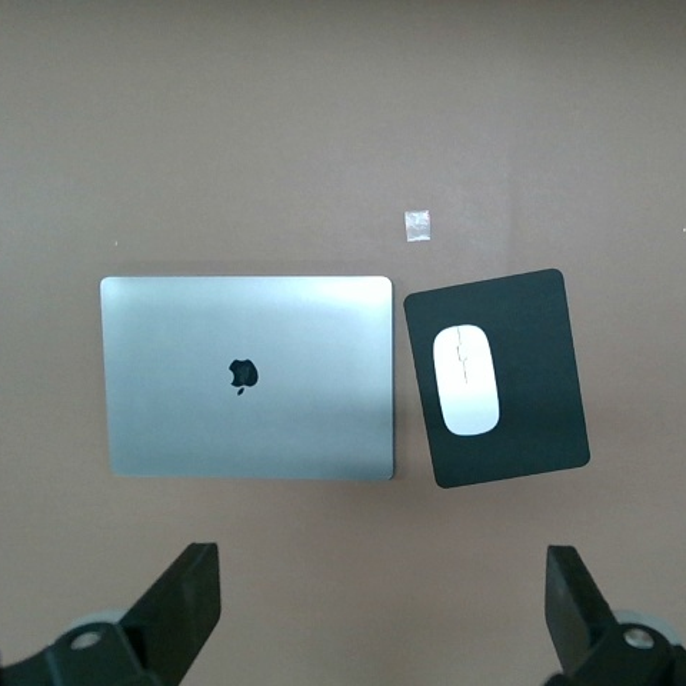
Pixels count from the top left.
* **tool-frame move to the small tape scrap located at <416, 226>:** Right: 1 centimeter, up: 15 centimeters, forward: 40 centimeters.
